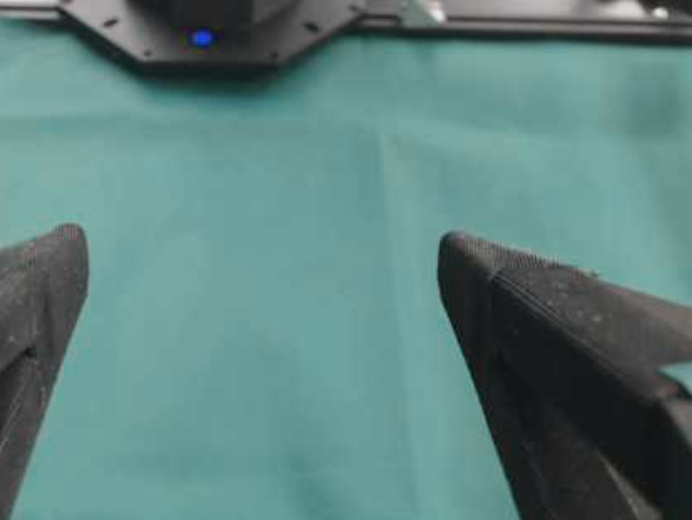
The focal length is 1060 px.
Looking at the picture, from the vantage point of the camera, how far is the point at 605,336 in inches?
4.43

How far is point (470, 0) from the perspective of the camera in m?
0.726

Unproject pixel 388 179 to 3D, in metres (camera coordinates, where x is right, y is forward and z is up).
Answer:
(0.024, 0.600, 0.045)

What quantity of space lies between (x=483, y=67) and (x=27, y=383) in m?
0.562

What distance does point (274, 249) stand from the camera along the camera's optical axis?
55.9 cm

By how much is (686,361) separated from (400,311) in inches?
17.16

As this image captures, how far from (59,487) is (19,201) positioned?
0.573 feet

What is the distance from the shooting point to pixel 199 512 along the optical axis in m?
0.459

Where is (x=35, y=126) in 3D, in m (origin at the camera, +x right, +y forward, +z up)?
(-0.178, 0.599, 0.077)

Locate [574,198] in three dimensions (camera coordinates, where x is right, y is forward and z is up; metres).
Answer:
(0.128, 0.607, 0.035)

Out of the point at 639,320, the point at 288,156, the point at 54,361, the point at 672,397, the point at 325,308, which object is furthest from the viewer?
the point at 288,156

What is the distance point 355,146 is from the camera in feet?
2.014

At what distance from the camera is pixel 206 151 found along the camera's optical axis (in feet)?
1.969

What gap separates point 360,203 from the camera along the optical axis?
1.925 feet

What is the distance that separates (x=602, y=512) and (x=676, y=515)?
38 mm

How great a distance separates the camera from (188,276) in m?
0.542

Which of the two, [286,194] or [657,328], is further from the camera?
[286,194]

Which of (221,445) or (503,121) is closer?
(221,445)

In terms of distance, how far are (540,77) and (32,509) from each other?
0.402 metres

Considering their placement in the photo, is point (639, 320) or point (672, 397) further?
point (639, 320)

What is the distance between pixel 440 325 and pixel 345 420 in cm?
7.6

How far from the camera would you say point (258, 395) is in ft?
1.642

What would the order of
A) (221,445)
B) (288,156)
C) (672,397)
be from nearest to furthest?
(672,397) < (221,445) < (288,156)
